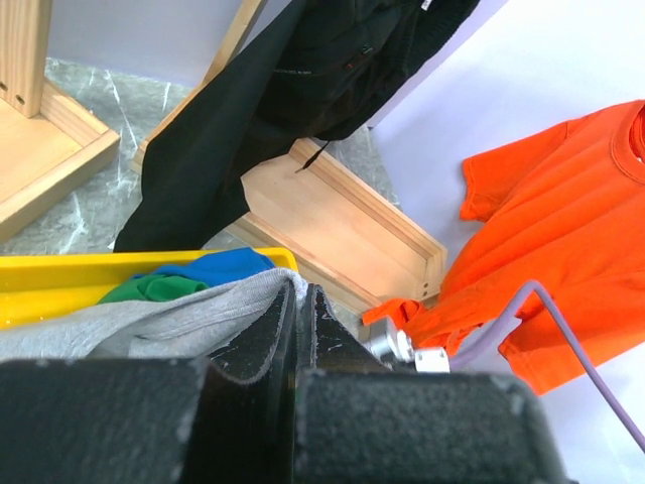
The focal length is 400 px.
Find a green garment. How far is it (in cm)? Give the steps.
Location: (155, 287)
Endpoints: (112, 289), (208, 286)
Span in pixels = √((208 − 112)² + (289 − 286)²) = 96 px
True span ≈ 10.2 cm
Depth = focal length × true span ÷ span in pixels = 400 × 10.2 ÷ 96 = 42.5 cm
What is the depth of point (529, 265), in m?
0.510
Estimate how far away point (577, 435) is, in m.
0.679
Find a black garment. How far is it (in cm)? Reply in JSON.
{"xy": [328, 63], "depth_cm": 33.0}
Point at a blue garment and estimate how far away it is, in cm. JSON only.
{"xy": [223, 267], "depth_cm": 46.3}
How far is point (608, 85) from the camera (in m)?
0.616
